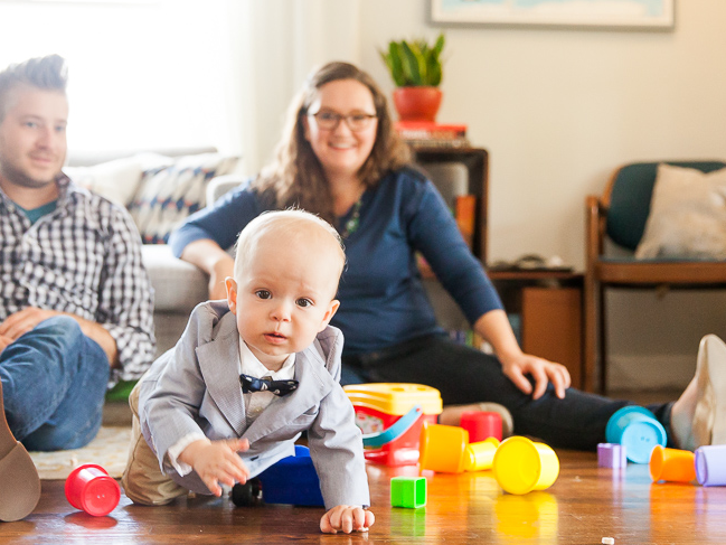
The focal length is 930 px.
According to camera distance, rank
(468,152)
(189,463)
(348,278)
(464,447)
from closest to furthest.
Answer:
(189,463) < (464,447) < (348,278) < (468,152)

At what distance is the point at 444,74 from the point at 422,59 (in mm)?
307

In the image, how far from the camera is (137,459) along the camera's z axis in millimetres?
1274

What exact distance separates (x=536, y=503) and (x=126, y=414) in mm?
1126

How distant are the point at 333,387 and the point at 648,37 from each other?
117 inches

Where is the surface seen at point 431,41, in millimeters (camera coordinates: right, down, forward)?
(264, -897, 3624)

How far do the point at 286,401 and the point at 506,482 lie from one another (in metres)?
0.44

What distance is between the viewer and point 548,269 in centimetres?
316

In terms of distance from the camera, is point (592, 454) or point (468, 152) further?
point (468, 152)

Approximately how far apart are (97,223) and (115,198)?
1024 mm

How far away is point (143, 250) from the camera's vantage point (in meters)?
2.40

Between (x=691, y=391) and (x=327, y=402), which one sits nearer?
(x=327, y=402)

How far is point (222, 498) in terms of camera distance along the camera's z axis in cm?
135

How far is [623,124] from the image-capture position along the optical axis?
3705 mm

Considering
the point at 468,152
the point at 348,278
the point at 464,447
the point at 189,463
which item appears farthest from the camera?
the point at 468,152

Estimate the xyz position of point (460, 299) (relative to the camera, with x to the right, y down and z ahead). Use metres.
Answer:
(0.21, 0.06, 2.04)

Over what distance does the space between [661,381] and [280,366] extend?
2.79 meters

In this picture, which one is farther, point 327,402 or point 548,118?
point 548,118

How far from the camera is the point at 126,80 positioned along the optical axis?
3652 mm

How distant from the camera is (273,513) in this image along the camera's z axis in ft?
4.11

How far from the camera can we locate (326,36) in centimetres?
353

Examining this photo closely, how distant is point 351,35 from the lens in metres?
3.52

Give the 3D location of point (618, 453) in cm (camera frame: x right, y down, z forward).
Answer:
(45, 32, 167)
